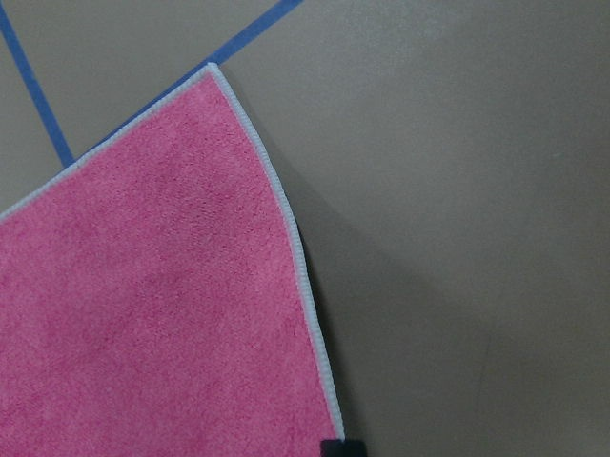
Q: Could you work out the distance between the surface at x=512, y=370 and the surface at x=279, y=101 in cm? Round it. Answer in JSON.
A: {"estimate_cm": 19}
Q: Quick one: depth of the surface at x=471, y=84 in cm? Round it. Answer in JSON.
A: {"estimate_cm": 23}
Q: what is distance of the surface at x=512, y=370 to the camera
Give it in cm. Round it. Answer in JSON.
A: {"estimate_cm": 21}
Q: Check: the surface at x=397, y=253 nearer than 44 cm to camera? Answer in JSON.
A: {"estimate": true}
